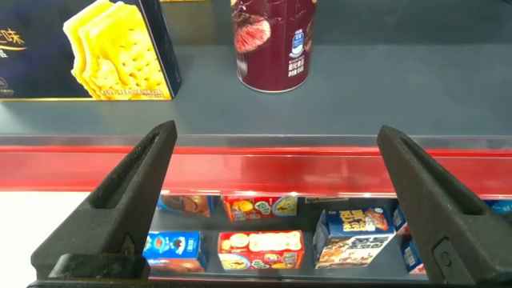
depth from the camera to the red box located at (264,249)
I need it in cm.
45.5 cm.

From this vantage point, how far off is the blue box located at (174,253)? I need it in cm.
44.6 cm.

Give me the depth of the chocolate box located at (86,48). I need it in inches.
7.7 in.

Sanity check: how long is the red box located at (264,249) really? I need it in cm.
14.8 cm.

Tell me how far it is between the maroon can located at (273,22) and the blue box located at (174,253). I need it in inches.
15.9 in.

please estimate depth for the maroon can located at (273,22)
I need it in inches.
7.4 in.

